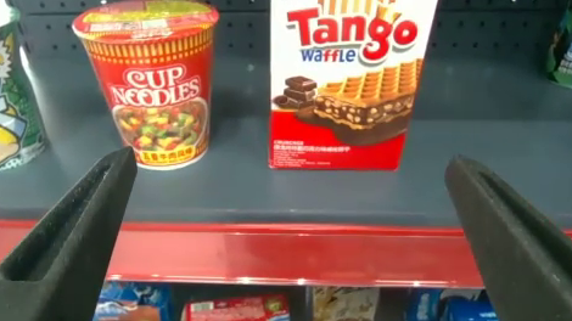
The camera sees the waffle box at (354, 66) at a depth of 26 cm.
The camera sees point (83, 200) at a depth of 10 cm.
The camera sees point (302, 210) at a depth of 26 cm.
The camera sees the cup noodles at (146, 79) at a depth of 25 cm.
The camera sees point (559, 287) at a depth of 8 cm.
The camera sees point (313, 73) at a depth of 26 cm.
